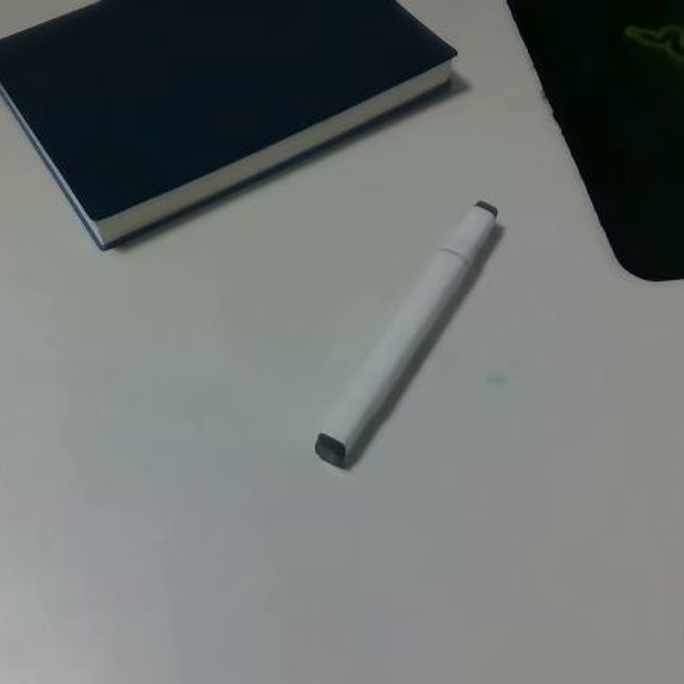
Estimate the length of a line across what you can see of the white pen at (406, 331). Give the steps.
True size ≈ 1.7 cm
Endpoints: (390, 321), (422, 341)
Apparent size = sqrt((422 - 390)^2 + (341 - 321)^2) = 38 px
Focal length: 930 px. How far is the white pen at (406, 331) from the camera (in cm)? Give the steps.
Depth = focal length * true size / apparent size = 930 * 1.7 / 38 = 41.6 cm
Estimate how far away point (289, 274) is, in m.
0.445
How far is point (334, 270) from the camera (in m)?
0.445
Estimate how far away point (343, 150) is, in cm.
48.6
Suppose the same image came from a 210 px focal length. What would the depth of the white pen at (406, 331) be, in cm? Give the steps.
Depth = focal length * true size / apparent size = 210 * 1.7 / 38 = 9.4 cm
